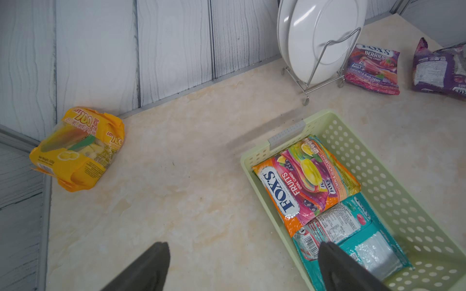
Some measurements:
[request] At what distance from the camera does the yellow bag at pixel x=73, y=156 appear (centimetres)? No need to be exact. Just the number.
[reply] 34
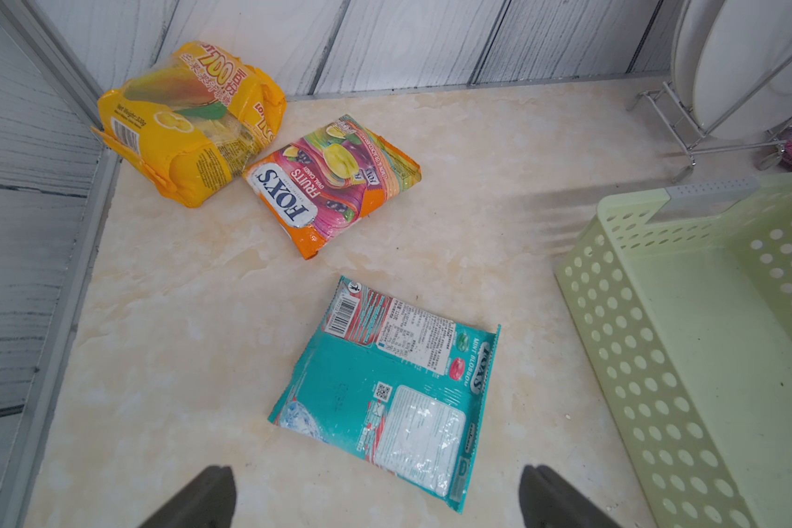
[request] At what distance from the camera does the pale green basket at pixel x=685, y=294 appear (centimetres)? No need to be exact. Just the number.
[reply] 29
